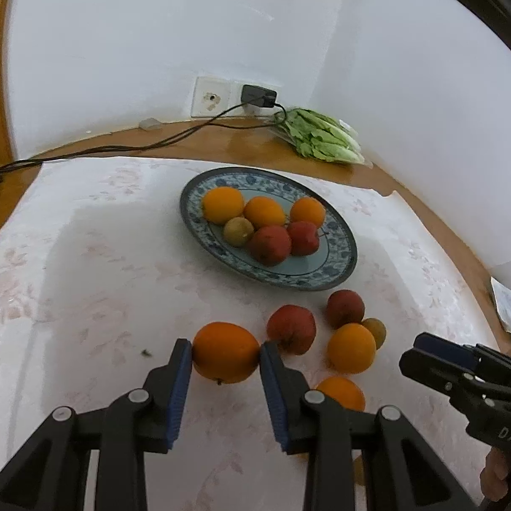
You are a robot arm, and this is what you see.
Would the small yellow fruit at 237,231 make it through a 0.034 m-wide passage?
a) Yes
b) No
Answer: a
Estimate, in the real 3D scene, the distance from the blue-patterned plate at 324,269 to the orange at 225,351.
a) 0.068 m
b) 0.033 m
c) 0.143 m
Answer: c
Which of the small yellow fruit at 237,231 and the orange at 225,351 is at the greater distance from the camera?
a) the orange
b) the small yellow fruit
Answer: b
